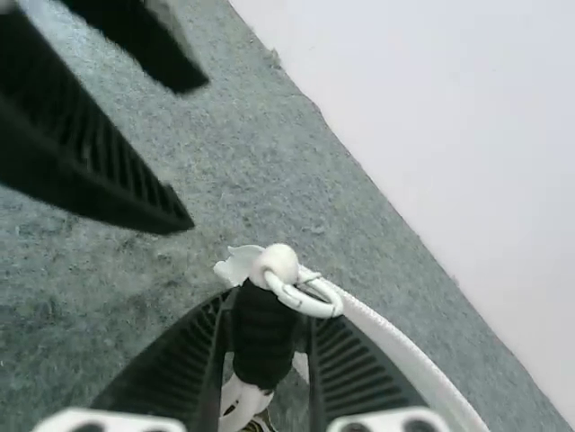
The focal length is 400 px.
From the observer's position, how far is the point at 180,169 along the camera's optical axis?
0.376 metres

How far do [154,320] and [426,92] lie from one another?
0.385 m

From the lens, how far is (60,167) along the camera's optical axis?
8.4cm

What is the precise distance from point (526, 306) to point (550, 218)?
0.343 ft

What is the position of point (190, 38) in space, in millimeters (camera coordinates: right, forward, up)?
(-134, 517, 226)

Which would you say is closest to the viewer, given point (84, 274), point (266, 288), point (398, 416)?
point (398, 416)

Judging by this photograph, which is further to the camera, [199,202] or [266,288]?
[199,202]

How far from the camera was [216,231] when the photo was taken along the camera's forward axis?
0.349m

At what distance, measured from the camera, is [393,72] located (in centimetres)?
49.6

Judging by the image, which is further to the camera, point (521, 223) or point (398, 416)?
point (521, 223)

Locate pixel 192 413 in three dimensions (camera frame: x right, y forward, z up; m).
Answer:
(-0.020, 0.079, -0.038)

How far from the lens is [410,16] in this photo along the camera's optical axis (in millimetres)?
469

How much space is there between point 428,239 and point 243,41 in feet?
1.228

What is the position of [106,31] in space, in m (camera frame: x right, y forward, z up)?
(-0.053, 0.114, 0.052)

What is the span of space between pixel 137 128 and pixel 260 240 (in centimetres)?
15.9

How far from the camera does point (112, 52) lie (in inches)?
17.06

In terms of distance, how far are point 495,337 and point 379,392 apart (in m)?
0.465

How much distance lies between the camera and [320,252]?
40.6 cm

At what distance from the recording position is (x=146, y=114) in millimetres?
402

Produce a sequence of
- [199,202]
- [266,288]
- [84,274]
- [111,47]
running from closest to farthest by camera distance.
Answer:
[266,288] < [84,274] < [199,202] < [111,47]

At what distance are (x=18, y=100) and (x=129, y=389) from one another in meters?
0.060

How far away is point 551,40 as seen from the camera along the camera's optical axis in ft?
1.282

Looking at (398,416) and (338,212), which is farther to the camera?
(338,212)
